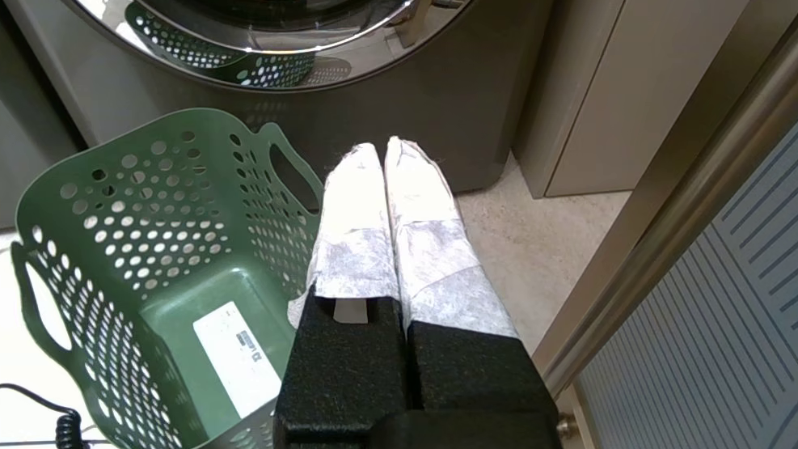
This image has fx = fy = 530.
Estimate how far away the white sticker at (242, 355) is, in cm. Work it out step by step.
Actual span ≈ 6.8 cm
Edge pixels: (216, 371), (260, 346)
Apparent span = √((260 - 216)² + (371 - 346)²) = 51 px
Depth = focal length · actual span / apparent span = 530 · 6.8 / 51 = 70.7 cm
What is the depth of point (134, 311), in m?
0.758
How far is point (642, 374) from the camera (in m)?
0.452
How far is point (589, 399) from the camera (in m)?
0.550
